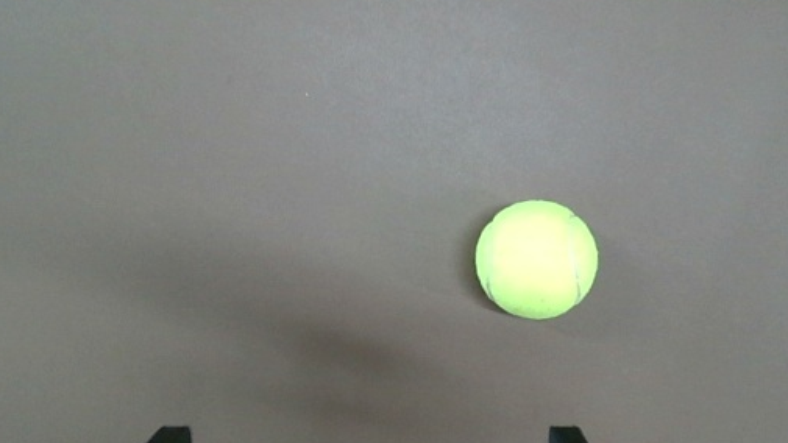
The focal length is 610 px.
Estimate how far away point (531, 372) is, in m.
0.378
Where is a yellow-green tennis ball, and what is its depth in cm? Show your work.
Pixel: (535, 251)
Opposite edges: (491, 220), (581, 298)
Size in pixels = √((581 - 491)² + (298 - 220)²) = 119 px
Real size ≈ 6.3 cm
Depth = focal length × real size / size in pixels = 610 × 6.3 / 119 = 32.3 cm
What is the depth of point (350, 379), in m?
0.373
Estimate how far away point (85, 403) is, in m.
0.368
